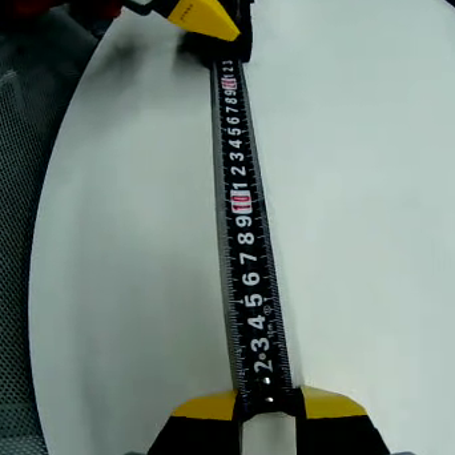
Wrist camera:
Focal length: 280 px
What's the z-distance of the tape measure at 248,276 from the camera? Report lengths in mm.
about 128 mm
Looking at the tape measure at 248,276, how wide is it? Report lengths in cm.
about 2.4 cm
